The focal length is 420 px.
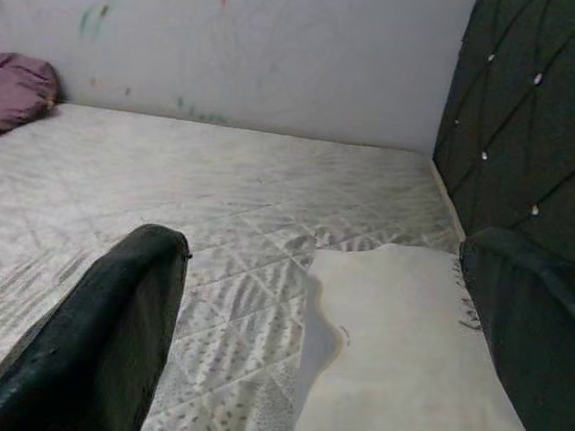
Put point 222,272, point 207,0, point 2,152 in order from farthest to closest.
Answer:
point 207,0, point 2,152, point 222,272

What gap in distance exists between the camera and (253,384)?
55.9 centimetres

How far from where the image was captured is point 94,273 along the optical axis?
7.1 cm

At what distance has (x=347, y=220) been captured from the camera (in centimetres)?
93.8

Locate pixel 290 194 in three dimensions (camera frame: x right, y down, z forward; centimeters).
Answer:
(0.6, -5.1, 101.8)

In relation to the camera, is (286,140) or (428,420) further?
(286,140)

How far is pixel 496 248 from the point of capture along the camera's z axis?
0.09 m

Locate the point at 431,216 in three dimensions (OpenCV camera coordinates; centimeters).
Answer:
(33.4, 0.2, 97.9)

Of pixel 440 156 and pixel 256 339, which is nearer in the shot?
pixel 256 339

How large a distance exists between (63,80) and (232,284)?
115.4cm

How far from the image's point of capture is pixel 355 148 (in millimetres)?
1308

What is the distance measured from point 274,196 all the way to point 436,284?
0.56m

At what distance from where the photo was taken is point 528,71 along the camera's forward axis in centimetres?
73.0

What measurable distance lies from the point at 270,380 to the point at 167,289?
0.52 m

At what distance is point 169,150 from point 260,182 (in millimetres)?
310

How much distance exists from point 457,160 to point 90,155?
3.092 ft

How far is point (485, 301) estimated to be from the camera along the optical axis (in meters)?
0.09

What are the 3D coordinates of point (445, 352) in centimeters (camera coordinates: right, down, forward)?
(15.0, 13.0, 40.0)

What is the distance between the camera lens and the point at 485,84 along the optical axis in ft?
3.04

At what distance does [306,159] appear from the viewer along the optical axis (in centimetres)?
120.8

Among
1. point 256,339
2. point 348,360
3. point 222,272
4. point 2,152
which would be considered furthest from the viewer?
point 2,152

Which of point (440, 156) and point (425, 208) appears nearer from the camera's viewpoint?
point (425, 208)

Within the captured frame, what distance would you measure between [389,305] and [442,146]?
0.85m
